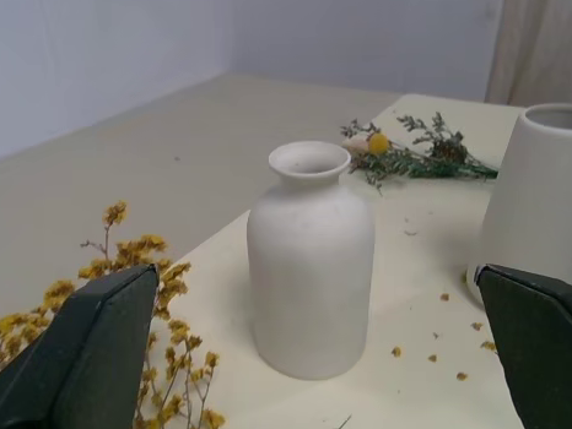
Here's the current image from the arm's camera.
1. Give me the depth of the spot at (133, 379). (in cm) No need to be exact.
about 8cm
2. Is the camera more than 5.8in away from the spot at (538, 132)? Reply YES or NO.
YES
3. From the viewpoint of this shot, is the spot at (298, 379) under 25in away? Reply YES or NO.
YES
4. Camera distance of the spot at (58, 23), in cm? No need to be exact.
about 70cm
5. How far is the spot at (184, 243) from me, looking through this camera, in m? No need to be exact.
about 0.46m
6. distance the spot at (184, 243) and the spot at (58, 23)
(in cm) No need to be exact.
about 45cm
